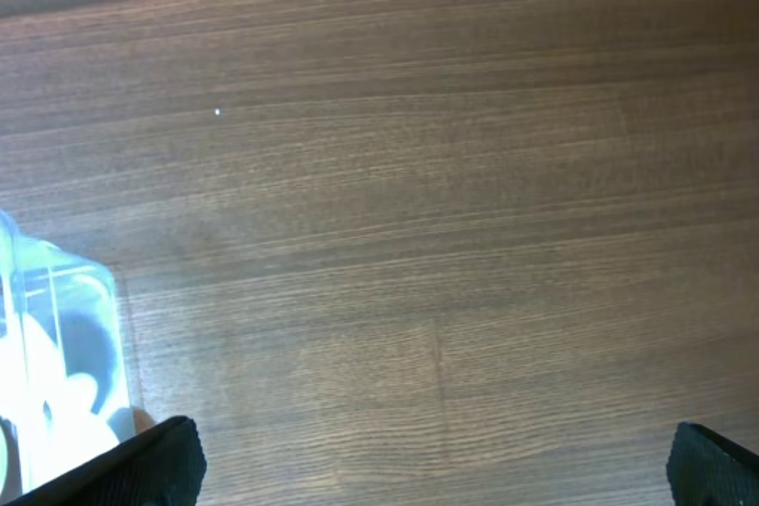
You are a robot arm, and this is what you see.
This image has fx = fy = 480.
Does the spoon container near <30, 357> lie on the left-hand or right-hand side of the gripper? left
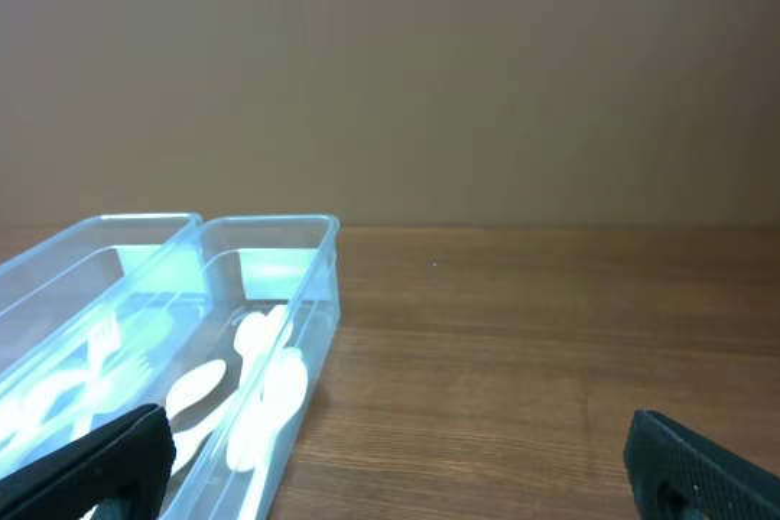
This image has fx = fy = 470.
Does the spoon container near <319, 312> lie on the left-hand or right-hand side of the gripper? left
